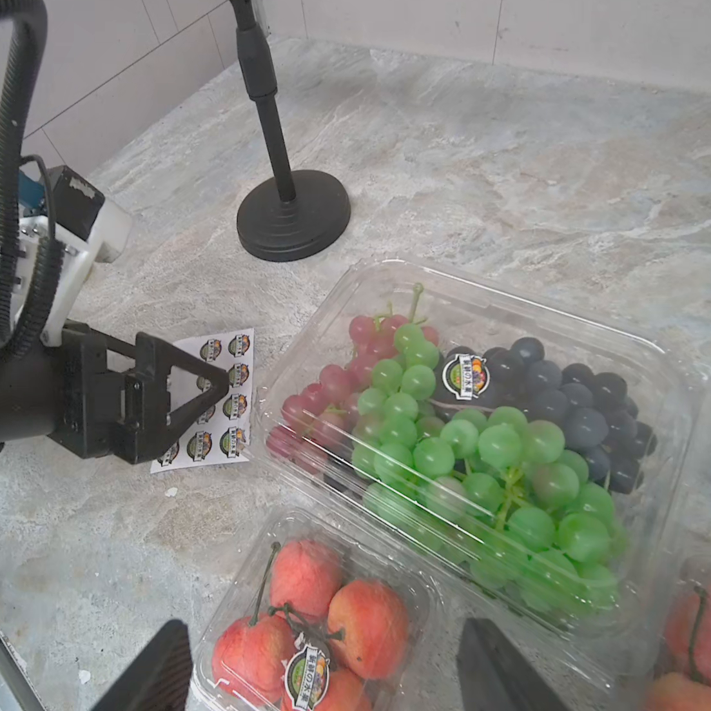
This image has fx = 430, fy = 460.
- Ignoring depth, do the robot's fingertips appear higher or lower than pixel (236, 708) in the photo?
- In the photo, the robot's fingertips appear higher than pixel (236, 708).
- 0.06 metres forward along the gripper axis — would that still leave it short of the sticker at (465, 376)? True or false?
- true
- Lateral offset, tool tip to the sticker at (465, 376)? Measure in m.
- My estimate is 0.068 metres to the right.
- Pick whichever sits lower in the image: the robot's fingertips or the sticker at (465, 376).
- The robot's fingertips are lower in the image.
